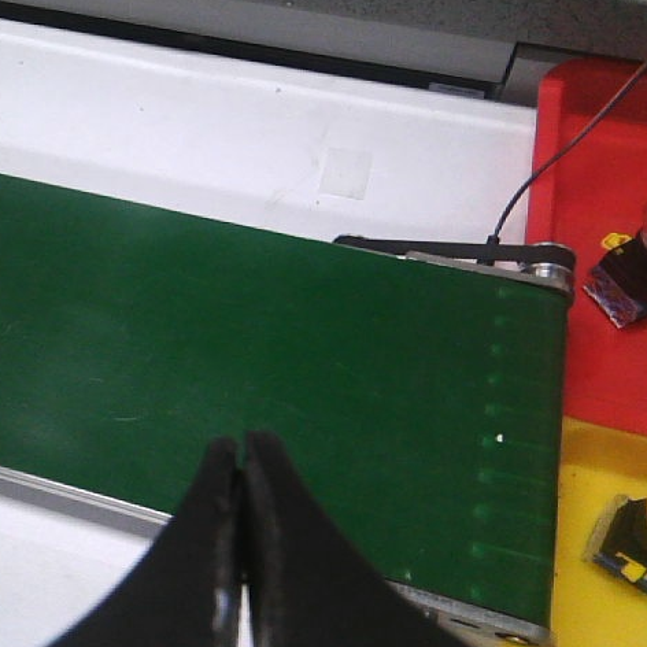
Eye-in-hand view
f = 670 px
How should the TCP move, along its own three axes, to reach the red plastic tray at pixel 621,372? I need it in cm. right 20.3, down 9.3 and forward 23.6
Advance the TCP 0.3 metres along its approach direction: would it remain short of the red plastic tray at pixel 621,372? no
